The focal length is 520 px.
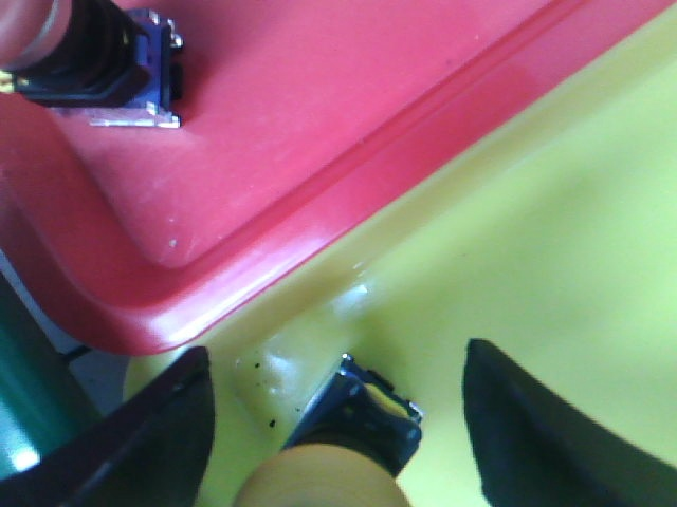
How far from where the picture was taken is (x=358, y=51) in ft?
0.558

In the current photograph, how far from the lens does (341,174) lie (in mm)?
148

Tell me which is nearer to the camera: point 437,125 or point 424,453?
point 437,125

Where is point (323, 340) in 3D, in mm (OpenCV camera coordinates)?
(-6, 32, 169)

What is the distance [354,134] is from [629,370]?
11.4cm

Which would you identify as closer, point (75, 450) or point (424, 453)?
point (75, 450)

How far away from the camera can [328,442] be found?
13.2 cm

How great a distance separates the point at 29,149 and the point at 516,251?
6.01 inches

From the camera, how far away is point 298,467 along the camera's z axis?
99 mm

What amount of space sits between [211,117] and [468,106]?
3.35 inches

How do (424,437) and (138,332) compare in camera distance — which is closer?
(138,332)

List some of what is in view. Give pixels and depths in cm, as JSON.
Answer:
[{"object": "red tray", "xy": [317, 127], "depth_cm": 17.2}, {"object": "yellow tray", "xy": [529, 232], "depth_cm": 16.6}, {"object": "yellow button", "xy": [333, 470], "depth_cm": 9.8}]

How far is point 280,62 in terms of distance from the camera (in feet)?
0.564

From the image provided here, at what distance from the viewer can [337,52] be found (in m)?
0.170

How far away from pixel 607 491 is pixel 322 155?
0.424ft

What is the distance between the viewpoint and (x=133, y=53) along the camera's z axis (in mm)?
146

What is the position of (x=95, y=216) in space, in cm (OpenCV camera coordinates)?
(-7.9, -0.8, 16.7)

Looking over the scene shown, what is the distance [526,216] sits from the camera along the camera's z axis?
0.545 ft
